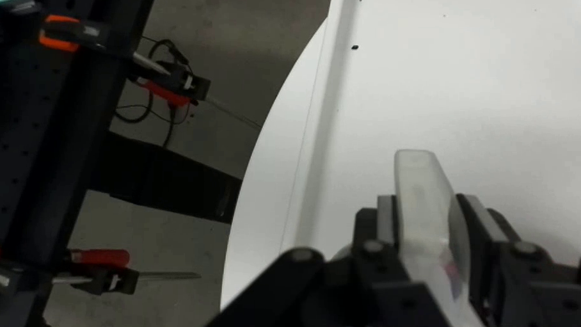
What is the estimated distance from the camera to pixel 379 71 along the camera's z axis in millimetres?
437

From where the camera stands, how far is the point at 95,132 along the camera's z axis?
45.0 cm

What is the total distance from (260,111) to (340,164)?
0.900 m

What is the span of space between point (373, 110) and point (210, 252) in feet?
3.375

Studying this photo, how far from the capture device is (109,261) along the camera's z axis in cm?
48.8

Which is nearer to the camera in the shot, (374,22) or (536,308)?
(536,308)

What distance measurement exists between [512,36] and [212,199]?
0.497 meters

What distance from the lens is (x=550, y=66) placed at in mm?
380

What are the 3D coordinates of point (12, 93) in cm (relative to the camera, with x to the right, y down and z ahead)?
(-25.5, -6.5, 46.4)

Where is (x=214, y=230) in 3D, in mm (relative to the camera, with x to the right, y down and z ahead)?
(-217, 194, 1373)

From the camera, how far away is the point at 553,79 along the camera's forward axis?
1.237 feet

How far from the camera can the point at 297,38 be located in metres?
1.305

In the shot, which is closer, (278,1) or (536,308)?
(536,308)

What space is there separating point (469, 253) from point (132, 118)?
1446 mm

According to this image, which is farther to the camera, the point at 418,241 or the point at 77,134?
the point at 77,134

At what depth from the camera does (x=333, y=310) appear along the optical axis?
116 millimetres

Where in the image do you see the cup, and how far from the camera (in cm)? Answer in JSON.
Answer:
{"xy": [421, 196], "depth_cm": 16.0}

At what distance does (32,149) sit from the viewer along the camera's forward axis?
44.3 cm
